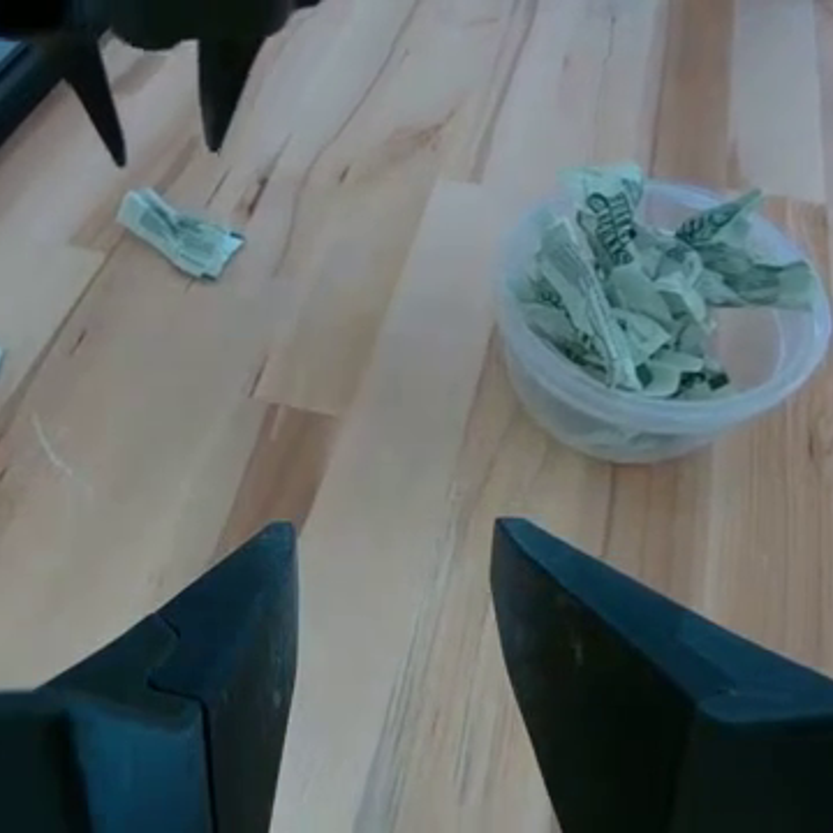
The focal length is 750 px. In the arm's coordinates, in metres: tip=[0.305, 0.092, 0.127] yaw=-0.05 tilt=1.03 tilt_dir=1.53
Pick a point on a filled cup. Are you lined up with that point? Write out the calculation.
Filled cup: at (665, 311)
Where the gripper would land if it went straight down: (386, 782)
Gap right in the picture ≈ 0.090 m
Gap up in the picture ≈ 0.117 m
Picture right, in the arm's axes = (cos(yaw), sin(yaw)) = (cos(-0.05), sin(-0.05)) = (0.999, -0.050)
Picture up, in the arm's axes = (-sin(yaw), cos(yaw)) = (0.050, 0.999)
Move = gap right · picture right + gap up · picture up = 0.090 · (0.999, -0.050) + 0.117 · (0.050, 0.999) = (0.096, 0.112) m
Goal = tip + move = (0.305, 0.092) + (0.096, 0.112) = (0.401, 0.204) m
Distance to move = √(0.096² + 0.112²) = 0.148 m
Lined up (within 0.02 m)? 0.148 ≥ 0.02, so no
